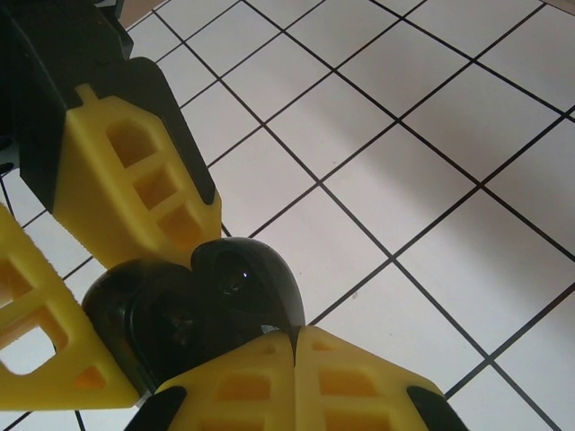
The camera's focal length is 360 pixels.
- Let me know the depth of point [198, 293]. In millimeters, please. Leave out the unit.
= 82
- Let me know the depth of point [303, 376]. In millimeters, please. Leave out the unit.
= 66
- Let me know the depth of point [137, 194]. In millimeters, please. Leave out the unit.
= 83
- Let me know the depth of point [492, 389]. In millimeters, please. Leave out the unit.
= 246
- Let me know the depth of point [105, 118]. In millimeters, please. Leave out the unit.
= 76
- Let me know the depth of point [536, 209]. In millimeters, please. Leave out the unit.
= 285
